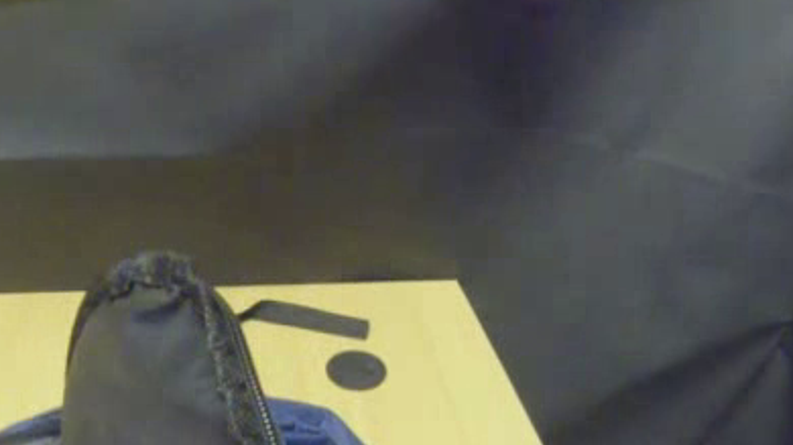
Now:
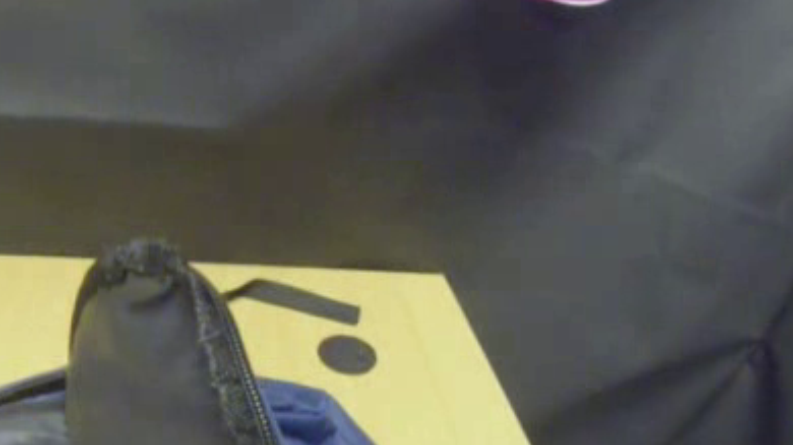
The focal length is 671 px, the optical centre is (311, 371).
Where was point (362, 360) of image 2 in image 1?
[372, 375]
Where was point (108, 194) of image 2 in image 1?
[107, 227]
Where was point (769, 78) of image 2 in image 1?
[769, 51]
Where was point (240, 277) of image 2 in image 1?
[247, 299]
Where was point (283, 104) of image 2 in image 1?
[269, 123]
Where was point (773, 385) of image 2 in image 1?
out of view
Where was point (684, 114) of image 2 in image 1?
[683, 97]
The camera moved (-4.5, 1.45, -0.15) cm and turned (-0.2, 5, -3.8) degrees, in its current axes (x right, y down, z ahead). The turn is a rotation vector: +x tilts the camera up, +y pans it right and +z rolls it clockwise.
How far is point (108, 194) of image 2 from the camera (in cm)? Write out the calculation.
Match in image 1: (107, 227)
Lens distortion: too large to triangulate
Estimated depth ≈ 62.4 cm
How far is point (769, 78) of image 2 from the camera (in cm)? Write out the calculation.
Match in image 1: (769, 51)
Lens distortion: too large to triangulate
Estimated depth ≈ 51.7 cm
